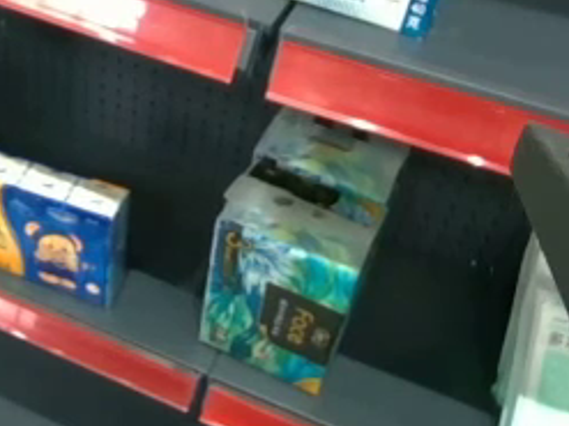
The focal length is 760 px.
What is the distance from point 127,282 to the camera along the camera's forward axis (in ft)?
2.721

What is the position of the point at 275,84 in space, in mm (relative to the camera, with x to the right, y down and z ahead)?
(-8, -85, 502)

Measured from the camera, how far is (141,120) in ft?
3.135

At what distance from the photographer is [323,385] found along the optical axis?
791 mm

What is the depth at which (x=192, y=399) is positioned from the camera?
772 millimetres

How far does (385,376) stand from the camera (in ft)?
2.700

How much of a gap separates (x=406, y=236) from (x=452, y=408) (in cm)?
23.1

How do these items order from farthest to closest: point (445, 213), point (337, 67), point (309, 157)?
point (445, 213), point (309, 157), point (337, 67)

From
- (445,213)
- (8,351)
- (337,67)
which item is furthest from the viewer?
(8,351)

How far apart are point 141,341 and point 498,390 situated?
1.191 feet

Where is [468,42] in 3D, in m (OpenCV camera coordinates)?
(0.122, -0.116, 0.529)

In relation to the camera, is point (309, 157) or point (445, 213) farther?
point (445, 213)

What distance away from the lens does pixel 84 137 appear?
3.282ft

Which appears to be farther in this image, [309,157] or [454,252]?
[454,252]

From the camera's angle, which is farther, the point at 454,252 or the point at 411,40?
the point at 454,252

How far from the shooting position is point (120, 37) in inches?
20.16

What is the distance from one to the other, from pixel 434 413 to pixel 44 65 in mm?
624

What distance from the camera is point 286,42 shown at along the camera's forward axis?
497 mm

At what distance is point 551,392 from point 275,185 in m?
0.325

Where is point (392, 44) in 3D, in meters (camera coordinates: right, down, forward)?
(0.069, -0.111, 0.508)

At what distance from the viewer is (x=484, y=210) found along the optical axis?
0.913 meters

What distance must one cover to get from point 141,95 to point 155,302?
0.274 m

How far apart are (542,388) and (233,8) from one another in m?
0.477
